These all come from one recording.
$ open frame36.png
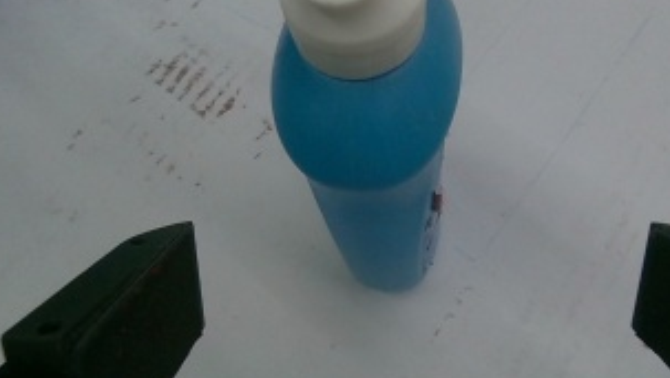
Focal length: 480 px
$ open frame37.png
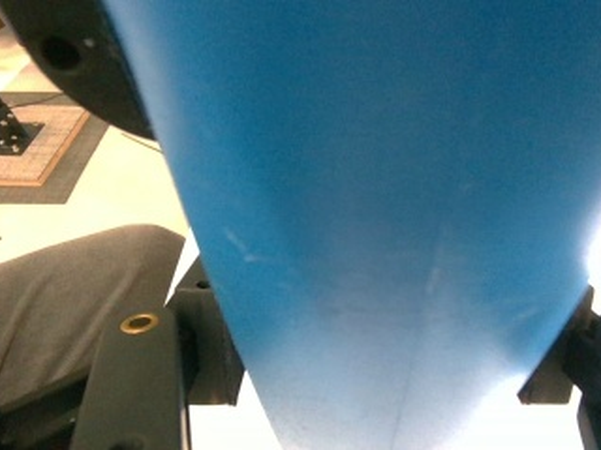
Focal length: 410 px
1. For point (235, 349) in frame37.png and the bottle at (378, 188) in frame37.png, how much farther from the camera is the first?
About 0.043 m.
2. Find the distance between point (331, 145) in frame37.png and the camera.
About 0.036 m.
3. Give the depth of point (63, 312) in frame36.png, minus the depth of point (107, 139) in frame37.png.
-1.399 m.
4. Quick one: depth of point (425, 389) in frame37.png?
About 0.064 m.
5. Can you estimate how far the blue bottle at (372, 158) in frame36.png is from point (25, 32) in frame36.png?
About 0.373 m.
